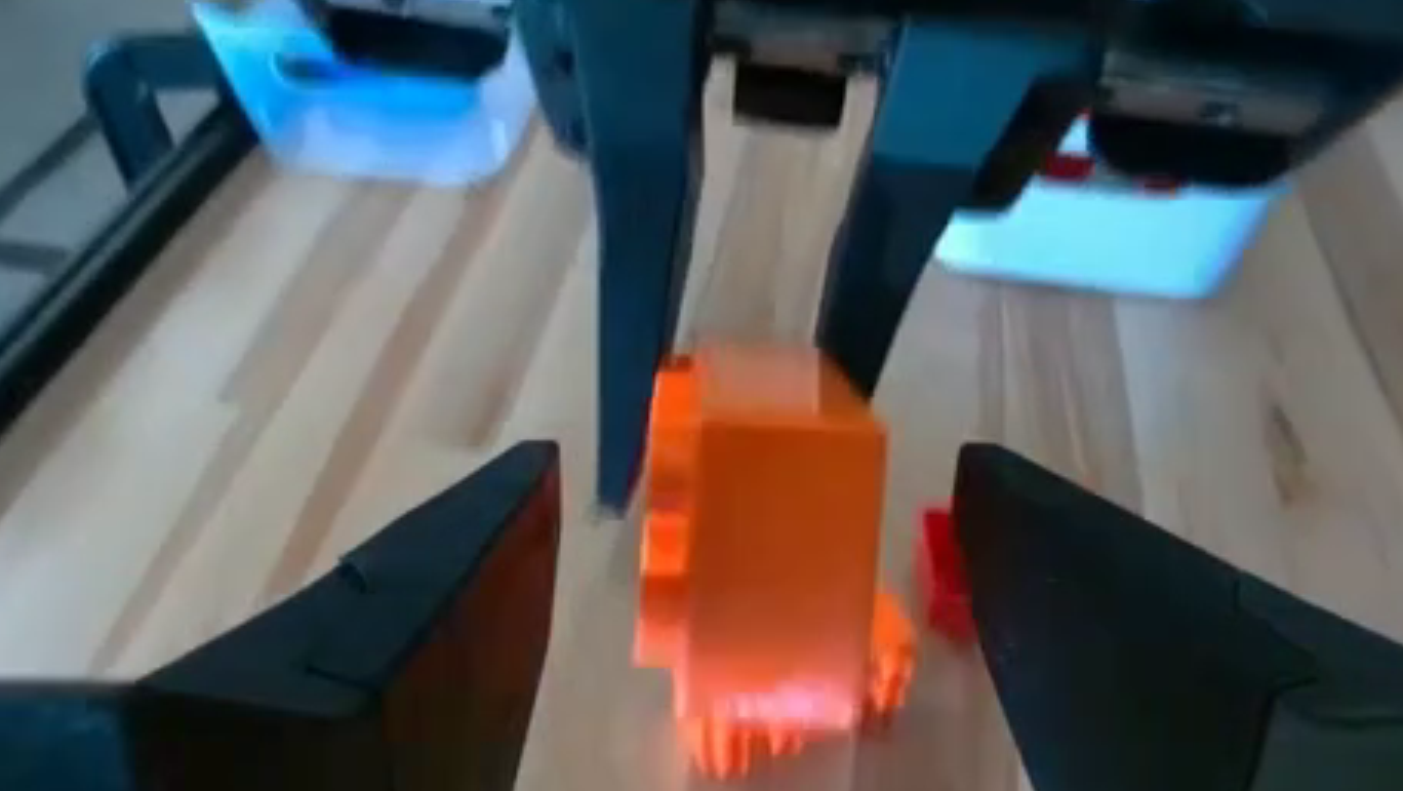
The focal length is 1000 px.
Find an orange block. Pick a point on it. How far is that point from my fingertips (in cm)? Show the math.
Where the fingertips would meet: pixel (776, 495), depth ≈ 11.0 cm
Orange block: pixel (770, 632), depth ≈ 10.2 cm
Forward = object depth − fingertip depth = 10.2 − 11.0 = -0.8 cm
Right of the fingertips ≈ -0.1 cm
Down from the fingertips ≈ 1.3 cm
Distance = √(forward² + right² + down²) = √((-0.8)² + (-0.1)² + 1.3²) = 1.5 cm
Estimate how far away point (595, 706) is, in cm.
28.6
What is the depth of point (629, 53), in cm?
14.7
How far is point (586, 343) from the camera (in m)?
0.394
